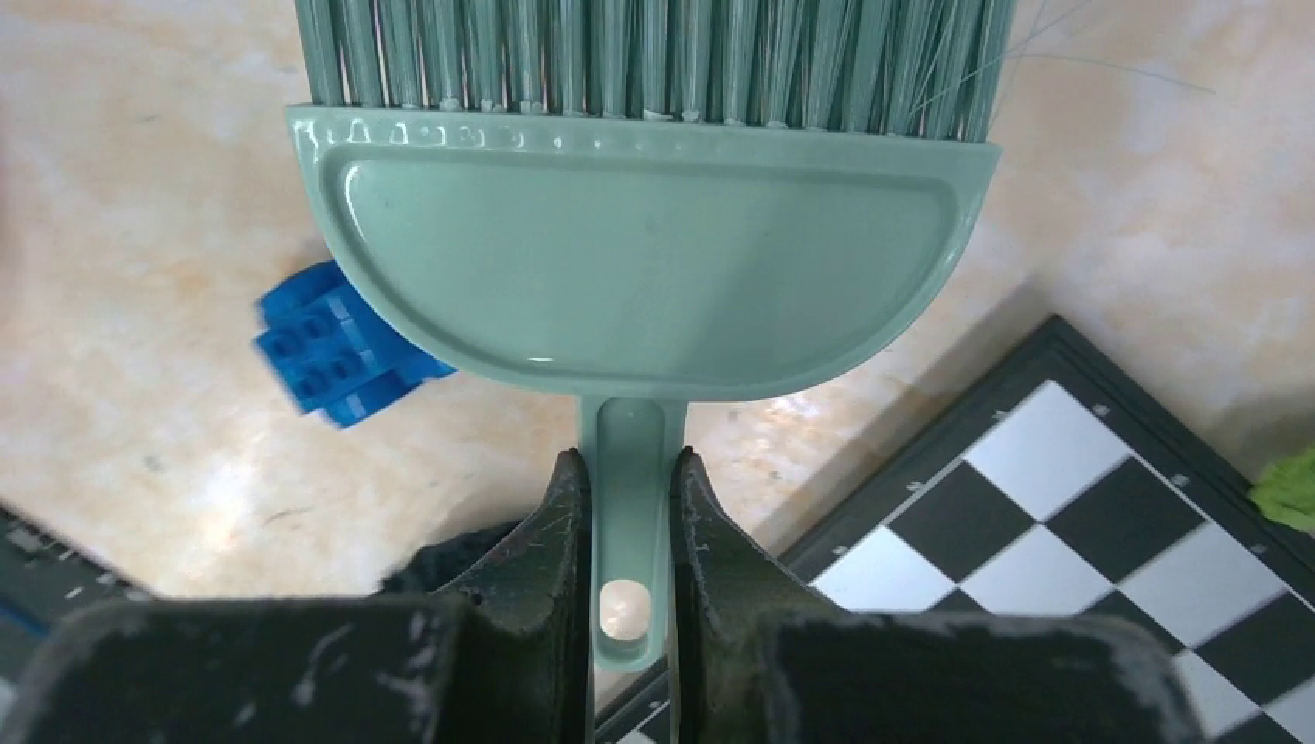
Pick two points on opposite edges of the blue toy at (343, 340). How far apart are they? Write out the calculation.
True size ≈ 5.4 cm
Opposite edges: (297, 273), (387, 403)
Apparent size = √((387 - 297)² + (403 - 273)²) = 158 px
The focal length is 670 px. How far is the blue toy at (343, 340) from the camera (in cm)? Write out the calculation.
Depth = focal length × true size / apparent size = 670 × 5.4 / 158 = 22.9 cm
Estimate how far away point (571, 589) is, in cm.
8.2
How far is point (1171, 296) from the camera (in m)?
0.210
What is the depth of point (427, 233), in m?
0.119
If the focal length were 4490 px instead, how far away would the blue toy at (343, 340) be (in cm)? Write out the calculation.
Depth = focal length × true size / apparent size = 4490 × 5.4 / 158 = 153.5 cm
